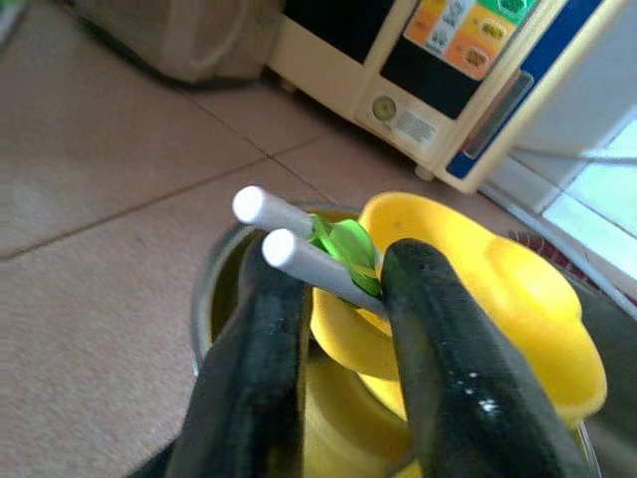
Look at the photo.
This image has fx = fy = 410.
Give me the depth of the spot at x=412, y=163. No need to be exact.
about 39 centimetres
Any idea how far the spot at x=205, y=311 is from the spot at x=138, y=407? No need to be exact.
about 4 centimetres
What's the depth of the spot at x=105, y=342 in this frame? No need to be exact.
about 14 centimetres
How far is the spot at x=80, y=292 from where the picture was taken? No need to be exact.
about 15 centimetres
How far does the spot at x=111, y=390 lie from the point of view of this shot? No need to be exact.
about 13 centimetres
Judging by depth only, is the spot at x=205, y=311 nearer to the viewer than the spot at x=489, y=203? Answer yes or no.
yes
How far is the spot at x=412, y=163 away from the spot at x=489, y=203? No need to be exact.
about 9 centimetres
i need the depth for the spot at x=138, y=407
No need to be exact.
about 13 centimetres
